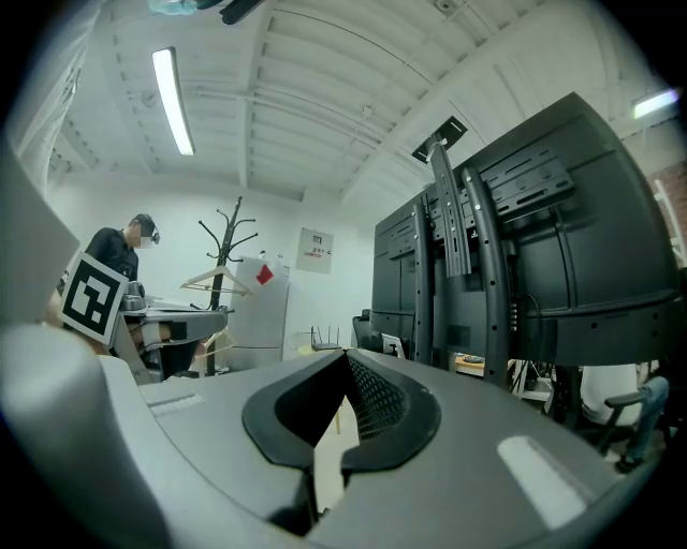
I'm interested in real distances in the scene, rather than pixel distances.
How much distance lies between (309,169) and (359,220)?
1120mm

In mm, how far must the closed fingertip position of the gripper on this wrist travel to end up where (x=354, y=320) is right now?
2178

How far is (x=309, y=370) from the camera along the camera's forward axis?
7.6 centimetres

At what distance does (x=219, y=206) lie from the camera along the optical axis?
6.130 ft

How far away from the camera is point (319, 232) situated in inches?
89.58

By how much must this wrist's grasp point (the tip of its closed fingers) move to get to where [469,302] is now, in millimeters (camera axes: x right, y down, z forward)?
(358, 34, 284)

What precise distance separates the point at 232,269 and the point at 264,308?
75.6 cm

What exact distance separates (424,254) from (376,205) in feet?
8.45

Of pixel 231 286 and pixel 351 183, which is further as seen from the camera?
pixel 351 183

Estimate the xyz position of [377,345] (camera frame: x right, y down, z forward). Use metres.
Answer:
(0.455, 1.052, 2.181)

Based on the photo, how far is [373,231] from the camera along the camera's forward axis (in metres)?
2.79

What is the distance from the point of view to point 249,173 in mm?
1957

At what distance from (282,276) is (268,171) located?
165.9 centimetres

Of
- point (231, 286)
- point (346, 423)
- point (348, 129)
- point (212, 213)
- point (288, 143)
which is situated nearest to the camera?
point (231, 286)

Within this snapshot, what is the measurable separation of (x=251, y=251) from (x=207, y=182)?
140.4 centimetres

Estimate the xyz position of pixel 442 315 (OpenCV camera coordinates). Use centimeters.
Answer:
(31.3, 14.0, 46.8)

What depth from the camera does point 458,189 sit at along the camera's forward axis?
1.386ft

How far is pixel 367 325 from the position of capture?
2213 mm

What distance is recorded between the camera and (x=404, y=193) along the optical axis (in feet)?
7.78

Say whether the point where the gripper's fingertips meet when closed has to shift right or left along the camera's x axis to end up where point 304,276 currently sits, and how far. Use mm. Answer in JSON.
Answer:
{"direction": "left", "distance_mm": 524}

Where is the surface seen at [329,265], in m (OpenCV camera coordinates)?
(-0.228, -0.097, 2.241)

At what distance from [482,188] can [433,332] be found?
411 millimetres

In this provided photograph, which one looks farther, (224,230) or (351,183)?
(351,183)

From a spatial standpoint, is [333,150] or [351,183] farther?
[351,183]

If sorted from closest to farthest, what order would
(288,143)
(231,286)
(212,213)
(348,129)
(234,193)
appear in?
1. (231,286)
2. (348,129)
3. (288,143)
4. (212,213)
5. (234,193)

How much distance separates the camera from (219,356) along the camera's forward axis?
1.14 m

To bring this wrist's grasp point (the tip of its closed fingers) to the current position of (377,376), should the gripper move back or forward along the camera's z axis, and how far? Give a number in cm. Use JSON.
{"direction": "back", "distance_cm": 3.3}
